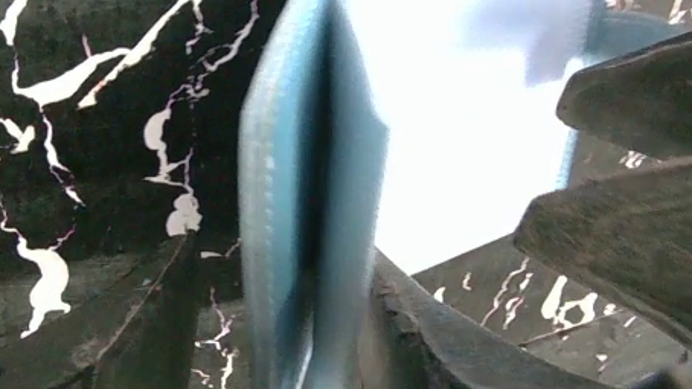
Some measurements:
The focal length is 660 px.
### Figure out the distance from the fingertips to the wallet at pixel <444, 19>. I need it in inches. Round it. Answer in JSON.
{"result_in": 3}

